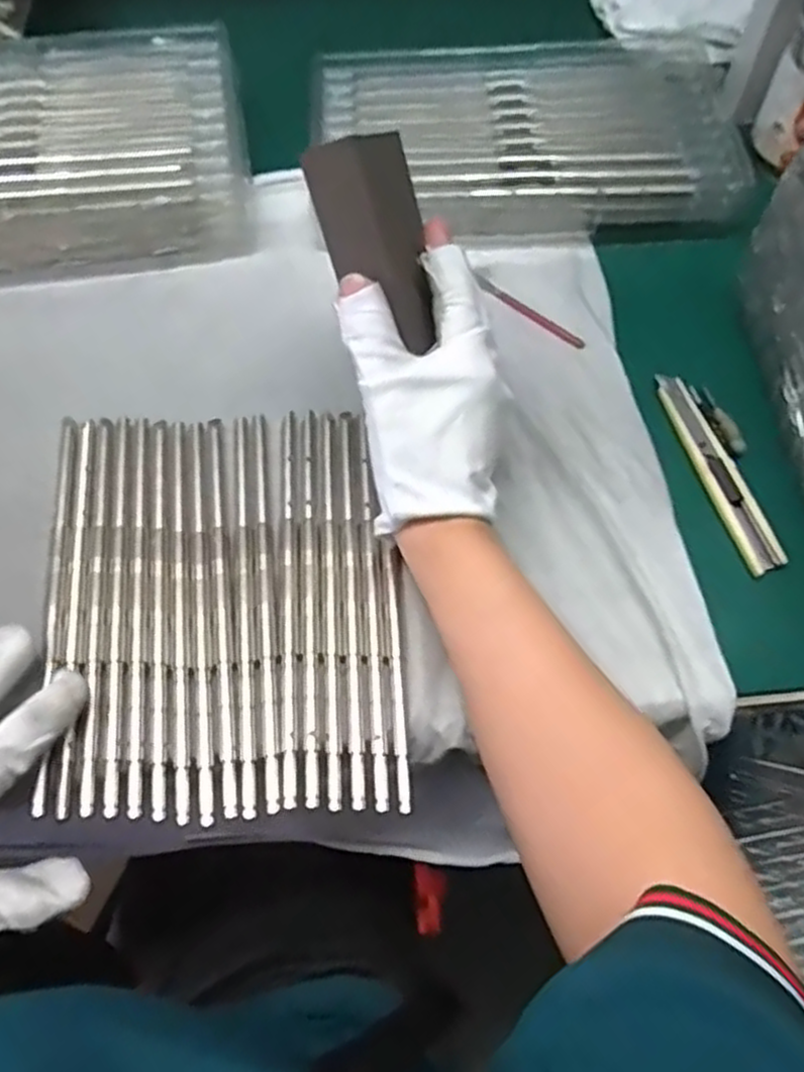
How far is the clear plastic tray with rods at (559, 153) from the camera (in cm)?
53.6
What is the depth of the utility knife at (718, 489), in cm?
41.9
